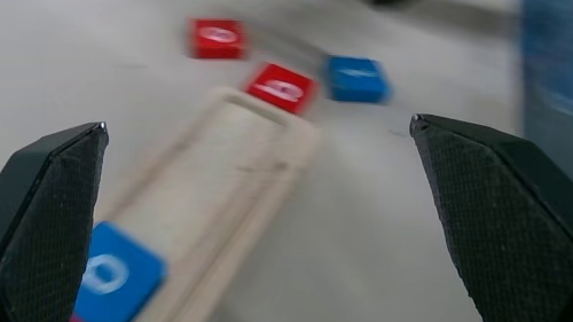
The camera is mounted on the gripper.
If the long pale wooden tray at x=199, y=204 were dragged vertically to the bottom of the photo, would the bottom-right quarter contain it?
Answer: no
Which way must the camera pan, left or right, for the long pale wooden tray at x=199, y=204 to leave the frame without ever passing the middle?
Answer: right
